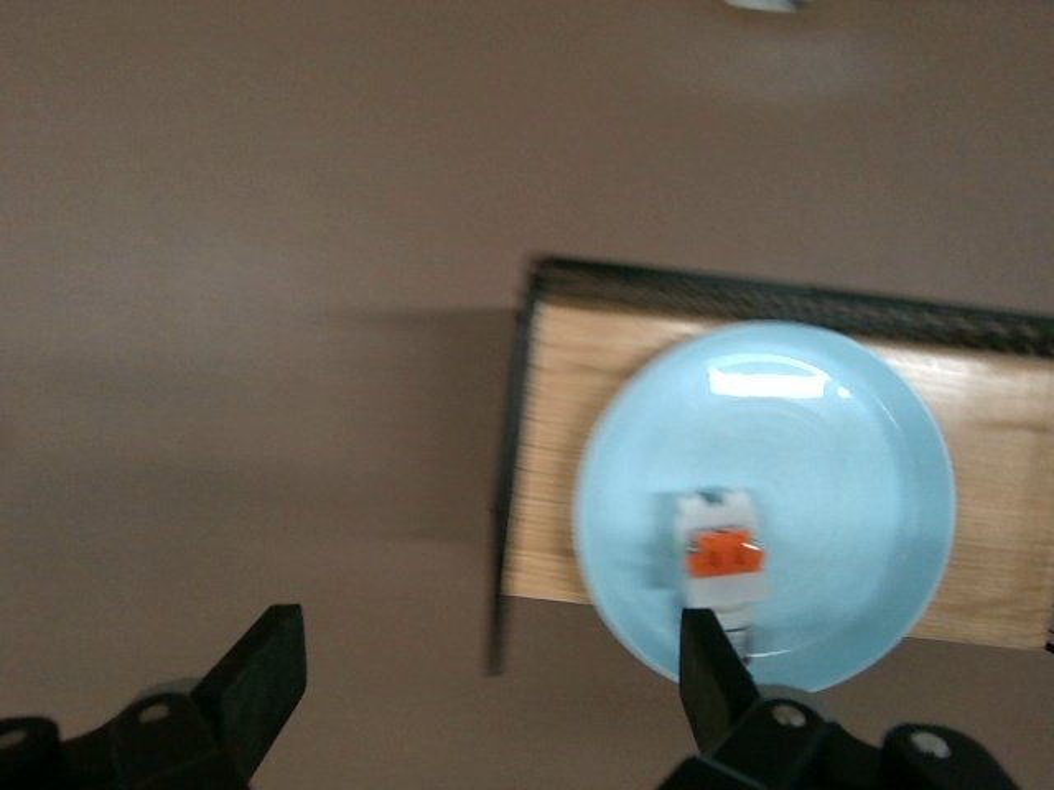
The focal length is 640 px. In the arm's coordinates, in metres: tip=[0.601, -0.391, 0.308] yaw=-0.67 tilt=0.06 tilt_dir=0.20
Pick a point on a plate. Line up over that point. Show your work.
Plate: pixel (824, 478)
Going straight down, the gripper lands at: (504, 466)
Gap right in the picture ≈ 0.166 m
Gap up in the picture ≈ 0.013 m
Picture right, in the arm's axes = (cos(yaw), sin(yaw)) = (cos(-0.67), sin(-0.67)) = (0.784, -0.621)
Picture up, in the arm's axes = (-sin(yaw), cos(yaw)) = (0.621, 0.784)
Move = gap right × picture right + gap up × picture up = 0.166 × (0.784, -0.621) + 0.013 × (0.621, 0.784) = (0.138, -0.093) m
Target = tip + move = (0.601, -0.391) + (0.138, -0.093) = (0.739, -0.484) m
Length of the move = √(0.138² + (-0.093)²) = 0.166 m
Lined up before the move (within 0.02 m)? 0.166 ≥ 0.02, so no
